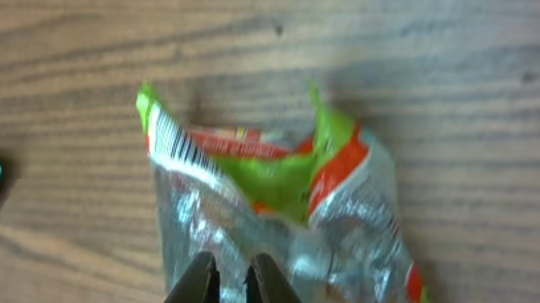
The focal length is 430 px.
The real-world distance between pixel (367, 176) and pixel (307, 193) is approximately 0.029 m.
Relative to the camera, pixel (367, 176) sits at a depth of 0.155 m.
The range from the camera to pixel (211, 50) is 0.201 m.
As the crow flies, pixel (248, 201) to pixel (252, 191) is 0.011 m.
The distance from the camera to pixel (37, 114) is 0.224 m.
The range from the camera to pixel (248, 201) is 0.161 m.
Seen from the camera, pixel (294, 77) lies at a depth of 0.195 m.
Pixel (37, 114) and pixel (211, 50) are 0.106 m apart.
